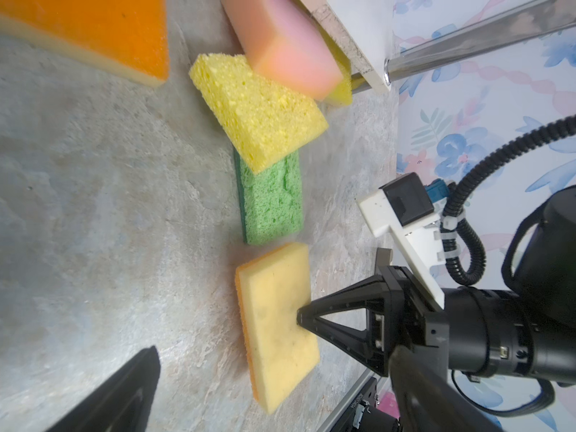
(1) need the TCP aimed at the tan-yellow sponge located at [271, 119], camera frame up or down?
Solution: up
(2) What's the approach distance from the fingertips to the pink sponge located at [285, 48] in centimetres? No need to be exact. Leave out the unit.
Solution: 15
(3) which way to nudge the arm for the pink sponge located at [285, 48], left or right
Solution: right
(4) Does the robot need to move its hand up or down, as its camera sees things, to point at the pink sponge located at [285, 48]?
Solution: up
